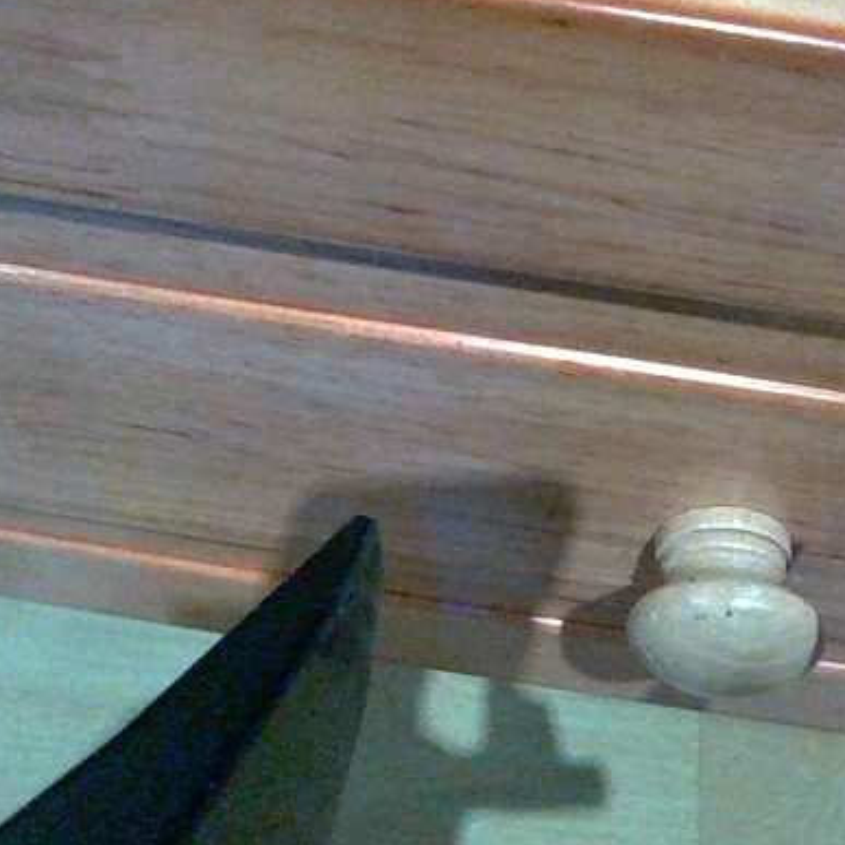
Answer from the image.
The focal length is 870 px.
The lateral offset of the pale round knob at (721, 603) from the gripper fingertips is 12 millimetres to the right.
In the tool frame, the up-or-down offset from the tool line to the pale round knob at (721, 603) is 6 millimetres down.
